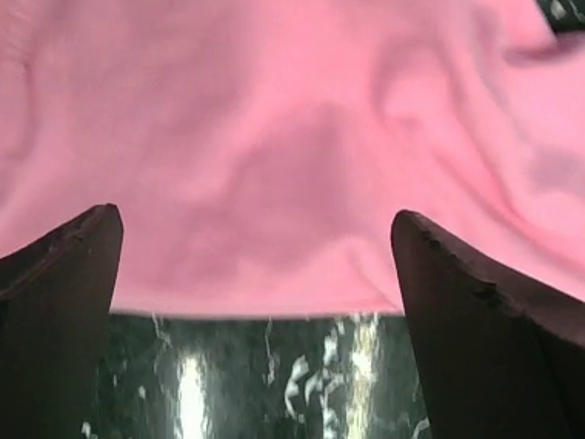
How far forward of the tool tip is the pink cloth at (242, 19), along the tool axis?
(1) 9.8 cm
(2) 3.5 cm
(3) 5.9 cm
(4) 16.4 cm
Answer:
1
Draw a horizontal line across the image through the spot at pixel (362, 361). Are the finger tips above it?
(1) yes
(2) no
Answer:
1
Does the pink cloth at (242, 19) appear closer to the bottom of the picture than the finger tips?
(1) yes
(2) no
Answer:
2
